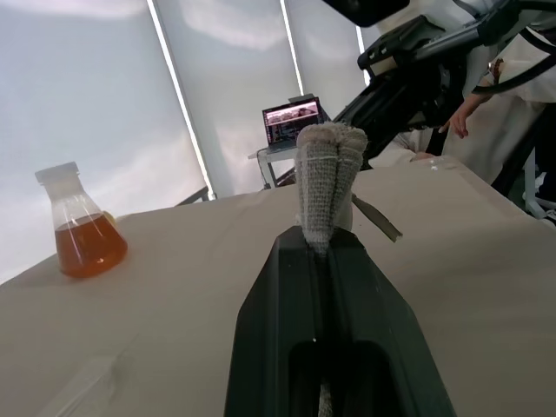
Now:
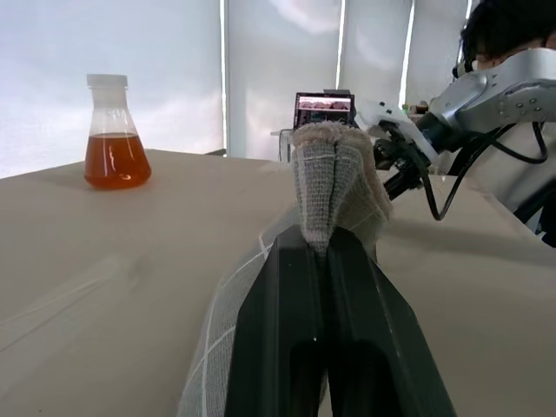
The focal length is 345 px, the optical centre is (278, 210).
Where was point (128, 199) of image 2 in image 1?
[107, 283]
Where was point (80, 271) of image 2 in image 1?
[56, 393]
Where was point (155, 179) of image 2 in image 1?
[135, 249]
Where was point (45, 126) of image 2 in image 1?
[20, 223]
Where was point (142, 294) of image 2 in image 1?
[119, 406]
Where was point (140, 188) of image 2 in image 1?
[120, 265]
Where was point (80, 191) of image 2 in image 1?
[60, 286]
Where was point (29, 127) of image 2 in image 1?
[4, 229]
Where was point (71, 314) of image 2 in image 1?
out of view
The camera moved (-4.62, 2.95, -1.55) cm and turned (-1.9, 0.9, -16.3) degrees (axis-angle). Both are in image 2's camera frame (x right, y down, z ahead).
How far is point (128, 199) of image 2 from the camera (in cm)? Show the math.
Match in image 1: (107, 283)
Lens distortion: small
With the camera's turn undone = (107, 283) rotated by (1.9, -0.9, 16.3) degrees = (89, 220)
Parallax in x = 89 - 128 = -39 px
Pixels from centre = 89 - 278 = -189 px
Depth = (focal length · move right - pixels from centre · move ahead) / parallax = (345 · (-4.62) - (-189) · (-1.55)) / (-39) = (-1593.9 - 292.95) / (-39) = -1886.85 / (-39) = 48.4 cm
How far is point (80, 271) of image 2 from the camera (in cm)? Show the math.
Match in image 1: (56, 393)
Lens distortion: small
With the camera's turn undone = (56, 393) rotated by (1.9, -0.9, 16.3) degrees = (10, 311)
Parallax in x = 10 - 80 = -70 px
Pixels from centre = 10 - 278 = -268 px
Depth = (focal length · move right - pixels from centre · move ahead) / parallax = (345 · (-4.62) - (-268) · (-1.55)) / (-70) = (-1593.9 - 415.4) / (-70) = -2009.3 / (-70) = 28.7 cm
